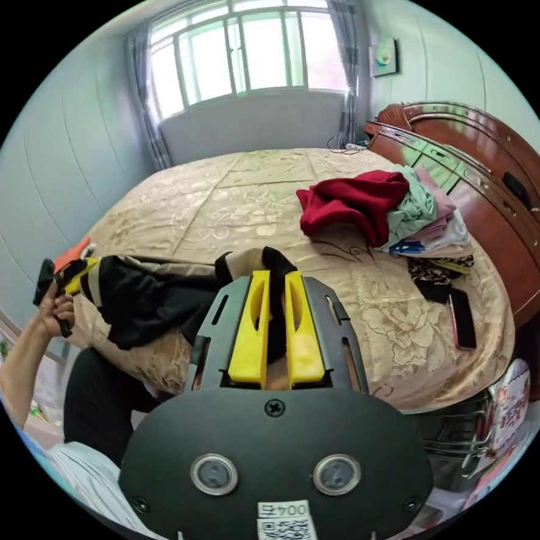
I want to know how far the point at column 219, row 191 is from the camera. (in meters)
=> 1.088
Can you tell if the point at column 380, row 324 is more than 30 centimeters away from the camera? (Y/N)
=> Y
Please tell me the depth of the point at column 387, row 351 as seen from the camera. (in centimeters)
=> 35.1
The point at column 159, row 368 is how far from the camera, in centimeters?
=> 40.1
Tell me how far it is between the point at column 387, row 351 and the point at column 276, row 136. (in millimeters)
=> 3001
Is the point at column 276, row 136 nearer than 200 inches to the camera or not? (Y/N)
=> Y
